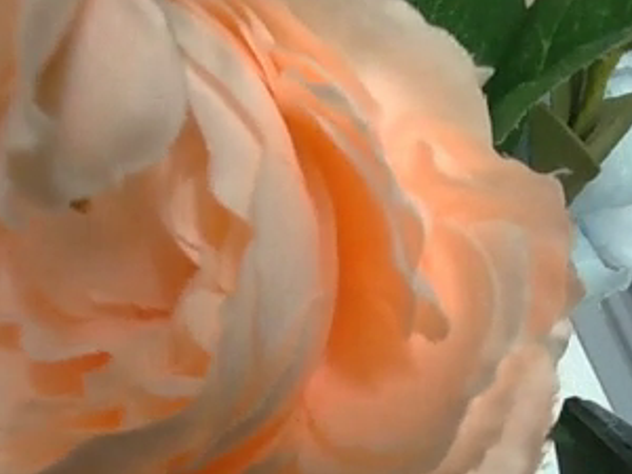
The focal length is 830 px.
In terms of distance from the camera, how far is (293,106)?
0.07 metres

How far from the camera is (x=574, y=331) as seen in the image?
0.49 metres

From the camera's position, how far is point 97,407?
0.07 m

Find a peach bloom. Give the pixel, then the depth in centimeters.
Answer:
[220, 298], 6.4 centimeters

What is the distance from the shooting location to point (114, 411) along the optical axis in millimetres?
66

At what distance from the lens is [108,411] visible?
66mm

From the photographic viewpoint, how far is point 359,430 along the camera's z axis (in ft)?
0.23
